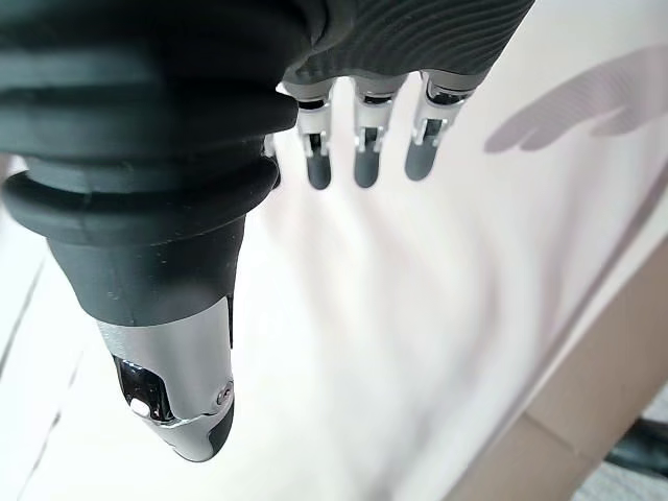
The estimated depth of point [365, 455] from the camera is 26.2 cm.
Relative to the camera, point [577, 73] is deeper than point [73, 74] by 18.1 cm.
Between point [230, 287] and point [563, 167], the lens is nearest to point [230, 287].
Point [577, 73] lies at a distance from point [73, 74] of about 29.1 cm.
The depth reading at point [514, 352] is 26.4 cm.
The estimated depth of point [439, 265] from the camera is 24.4 cm.
